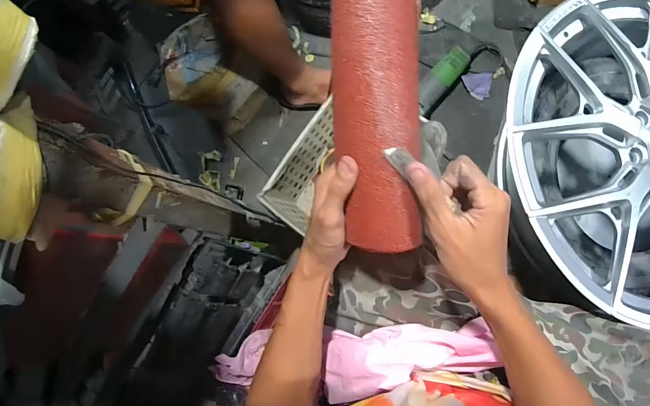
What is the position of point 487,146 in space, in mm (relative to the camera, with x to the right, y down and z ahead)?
(382, -135, 801)

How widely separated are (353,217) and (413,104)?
4.71 inches

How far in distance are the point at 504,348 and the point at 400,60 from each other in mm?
292

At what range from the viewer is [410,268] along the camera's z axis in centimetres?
41.8

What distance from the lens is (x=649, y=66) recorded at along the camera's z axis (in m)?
0.39

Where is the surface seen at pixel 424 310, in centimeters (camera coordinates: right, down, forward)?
(11.9, 13.8, 43.5)

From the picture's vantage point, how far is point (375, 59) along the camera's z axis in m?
0.30

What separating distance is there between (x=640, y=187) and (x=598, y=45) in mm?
394

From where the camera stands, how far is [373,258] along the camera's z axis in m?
0.42

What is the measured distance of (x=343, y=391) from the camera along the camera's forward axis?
423 millimetres

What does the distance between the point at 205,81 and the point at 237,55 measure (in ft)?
0.33

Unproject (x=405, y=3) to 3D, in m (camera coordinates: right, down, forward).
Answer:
(0.066, -0.182, 0.294)

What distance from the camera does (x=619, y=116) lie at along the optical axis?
41.4 cm

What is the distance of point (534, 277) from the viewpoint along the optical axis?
0.65m

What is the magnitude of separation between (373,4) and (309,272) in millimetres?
274

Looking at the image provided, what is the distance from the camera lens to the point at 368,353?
1.275ft

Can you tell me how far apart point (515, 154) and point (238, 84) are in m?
0.69

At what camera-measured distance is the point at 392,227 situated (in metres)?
0.33
